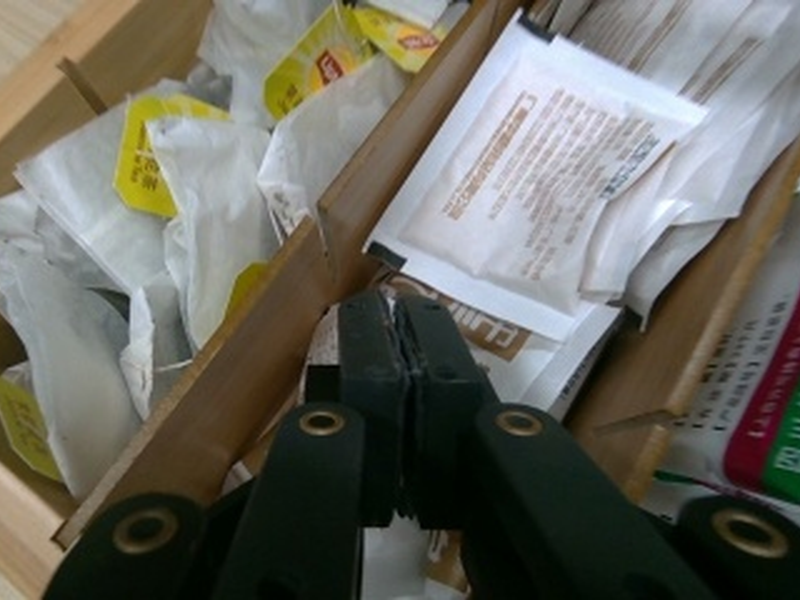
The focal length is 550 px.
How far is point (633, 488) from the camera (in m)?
0.086
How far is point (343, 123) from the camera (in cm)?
13.4
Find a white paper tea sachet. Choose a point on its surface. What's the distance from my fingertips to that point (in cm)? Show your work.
Where the fingertips would meet: at (384, 331), depth: about 11.2 cm
White paper tea sachet: at (561, 126), depth: about 12.4 cm
Forward = object depth - fingertip depth = 12.4 - 11.2 = 1.2 cm
Right of the fingertips: about 4.2 cm
Down from the fingertips: about -4.6 cm
Straight-line distance = sqrt(forward^2 + right^2 + down^2) = sqrt(1.2^2 + 4.2^2 + (-4.6)^2) = 6.3 cm
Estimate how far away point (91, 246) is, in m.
0.124
